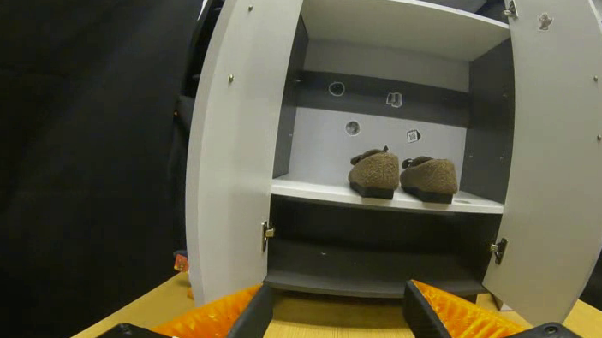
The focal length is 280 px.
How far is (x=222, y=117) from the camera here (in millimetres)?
272

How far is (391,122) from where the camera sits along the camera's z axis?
2.377 ft

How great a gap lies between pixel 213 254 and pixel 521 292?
53.2cm

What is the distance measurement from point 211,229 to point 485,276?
583mm

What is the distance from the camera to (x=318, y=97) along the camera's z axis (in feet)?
2.42

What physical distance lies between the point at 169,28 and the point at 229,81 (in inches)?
33.22

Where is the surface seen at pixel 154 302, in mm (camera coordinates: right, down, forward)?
(-363, 349, 508)

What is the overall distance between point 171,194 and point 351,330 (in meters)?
0.80

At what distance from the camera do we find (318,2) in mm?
486

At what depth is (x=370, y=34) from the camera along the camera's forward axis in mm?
618

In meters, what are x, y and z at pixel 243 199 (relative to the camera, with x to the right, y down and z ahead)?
(-0.080, 0.048, 0.372)

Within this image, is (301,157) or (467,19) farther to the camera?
(301,157)

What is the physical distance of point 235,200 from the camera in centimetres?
34.0

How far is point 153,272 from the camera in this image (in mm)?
866

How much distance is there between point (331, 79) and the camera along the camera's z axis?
2.371ft

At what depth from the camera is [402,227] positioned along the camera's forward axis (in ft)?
2.37

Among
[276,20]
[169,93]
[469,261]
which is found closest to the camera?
[276,20]

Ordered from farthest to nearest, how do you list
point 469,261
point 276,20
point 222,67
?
point 469,261
point 276,20
point 222,67

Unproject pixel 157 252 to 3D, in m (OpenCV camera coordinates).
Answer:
(-0.555, 0.346, 0.890)

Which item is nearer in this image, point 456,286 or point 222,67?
point 222,67

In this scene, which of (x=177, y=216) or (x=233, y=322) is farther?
(x=177, y=216)

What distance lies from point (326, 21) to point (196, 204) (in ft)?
1.89

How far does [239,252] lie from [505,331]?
34.5 centimetres
